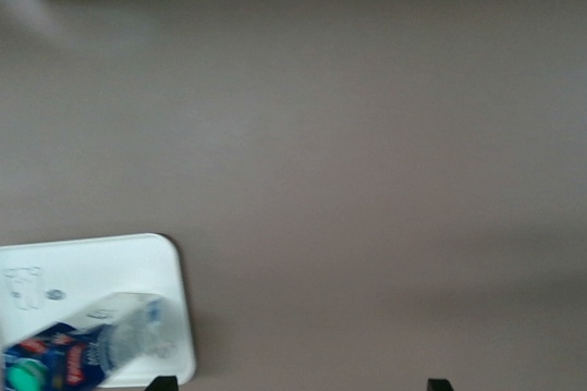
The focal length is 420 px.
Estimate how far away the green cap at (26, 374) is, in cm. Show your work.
True size ~ 3.6 cm
Endpoints: (15, 363), (41, 389)
Size in pixels = sqrt((41 - 15)**2 + (389 - 363)**2) = 37 px
Distance = focal length * true size / size in pixels = 420 * 3.6 / 37 = 40.9 cm
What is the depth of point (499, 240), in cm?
52.3
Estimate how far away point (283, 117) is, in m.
0.530
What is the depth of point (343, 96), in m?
0.518
